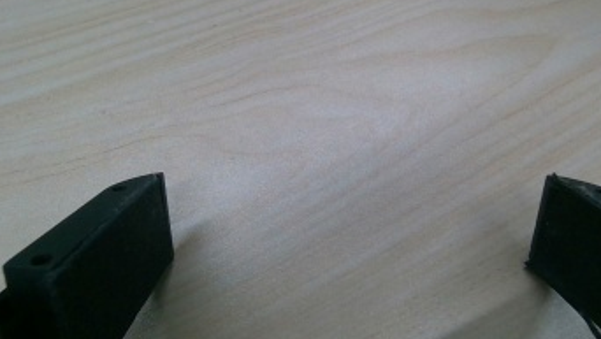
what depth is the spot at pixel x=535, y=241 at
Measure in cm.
9.1 cm.
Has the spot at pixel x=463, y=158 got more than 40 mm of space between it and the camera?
Yes.
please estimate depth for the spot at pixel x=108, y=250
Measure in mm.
67 mm.
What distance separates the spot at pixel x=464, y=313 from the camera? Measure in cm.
9.2 cm.
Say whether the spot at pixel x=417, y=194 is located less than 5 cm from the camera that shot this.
No.
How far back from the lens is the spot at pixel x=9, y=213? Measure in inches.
4.3 in.
